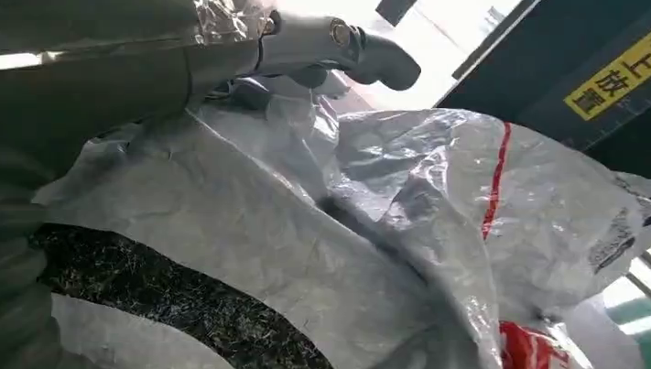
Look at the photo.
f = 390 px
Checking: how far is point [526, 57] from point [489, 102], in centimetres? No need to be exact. 4 centimetres
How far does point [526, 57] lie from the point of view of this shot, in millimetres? 288 millimetres
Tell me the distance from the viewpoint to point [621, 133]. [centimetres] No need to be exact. 28 centimetres
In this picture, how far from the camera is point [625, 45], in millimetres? 258 millimetres
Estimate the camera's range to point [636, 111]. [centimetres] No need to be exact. 27 centimetres
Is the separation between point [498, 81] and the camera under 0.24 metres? no
